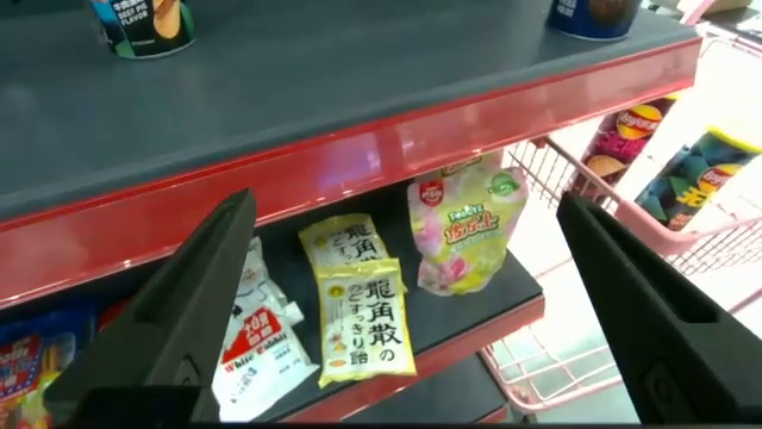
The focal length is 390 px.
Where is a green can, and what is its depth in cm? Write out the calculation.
Location: (707, 162)
Edge pixels: (677, 153), (714, 191)
Span in the image = sqrt((714 - 677)^2 + (191 - 153)^2) = 53 px
True span ≈ 5.9 cm
Distance from the camera = focal length * true span / span in the image = 390 * 5.9 / 53 = 43.4 cm
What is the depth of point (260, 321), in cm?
55.2
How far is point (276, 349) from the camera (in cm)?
53.7
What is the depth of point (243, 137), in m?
0.220
